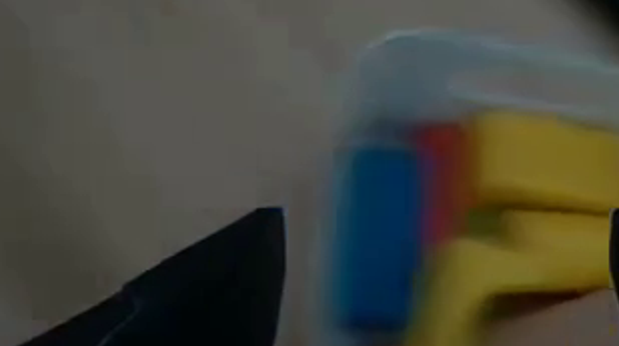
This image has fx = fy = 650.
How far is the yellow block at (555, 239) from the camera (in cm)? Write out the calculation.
Physical span ≈ 2.3 cm
Edges: (555, 213), (555, 277)
Span in pixels = 277 − 213 = 64 px
Distance from the camera = focal length × physical span ÷ span in pixels = 650 × 2.3 ÷ 64 = 23.4 cm
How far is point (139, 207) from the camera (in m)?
0.237
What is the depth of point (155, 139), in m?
0.248
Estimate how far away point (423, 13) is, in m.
0.309
